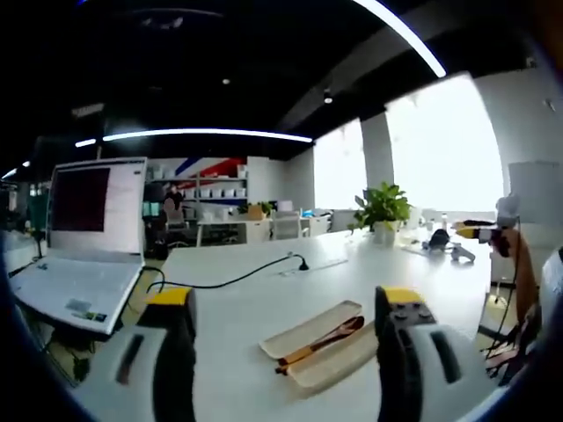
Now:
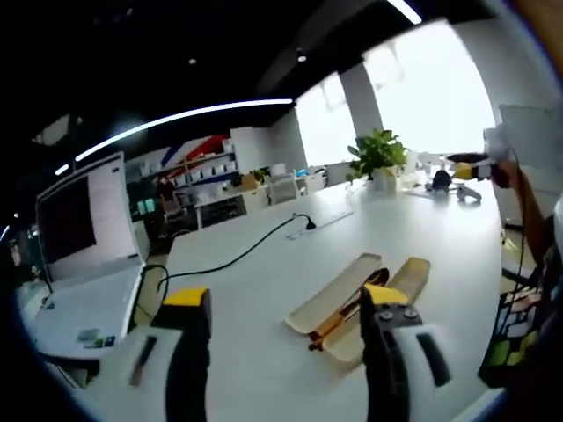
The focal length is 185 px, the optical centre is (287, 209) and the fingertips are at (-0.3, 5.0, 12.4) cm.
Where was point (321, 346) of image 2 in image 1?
[286, 371]
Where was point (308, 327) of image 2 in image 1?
[279, 354]
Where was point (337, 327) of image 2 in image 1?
[304, 359]
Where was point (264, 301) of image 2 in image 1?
[244, 325]
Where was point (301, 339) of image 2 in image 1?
[270, 363]
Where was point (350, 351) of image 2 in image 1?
[314, 378]
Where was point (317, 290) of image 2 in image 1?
[294, 325]
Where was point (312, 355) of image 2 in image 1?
[277, 378]
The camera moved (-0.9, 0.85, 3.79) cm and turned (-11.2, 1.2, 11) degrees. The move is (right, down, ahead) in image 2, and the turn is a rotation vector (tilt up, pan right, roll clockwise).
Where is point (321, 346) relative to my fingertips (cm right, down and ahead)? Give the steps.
Same point in image 1: (286, 371)
Lens distortion: too large to triangulate
Depth by eye: about 18.8 cm
Right of the camera: about 4.5 cm
Down from the camera: about 17.8 cm
Offset = (right, down, depth) - fingertips = (4.5, 17.8, 18.8) - (-0.3, 5.0, 12.4) = (4.8, 12.8, 6.4) cm
Is that point where the fingertips would close? no
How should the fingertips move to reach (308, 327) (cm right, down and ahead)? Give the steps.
Same point in image 1: (279, 354)
Lens distortion: too large to triangulate
Depth by eye: about 22.8 cm
Right of the camera: about 3.1 cm
Down from the camera: about 17.2 cm
Offset = (right, down, depth) - fingertips = (3.1, 17.2, 22.8) - (-0.3, 5.0, 12.4) = (3.4, 12.2, 10.4) cm
Is that point where the fingertips would close? no
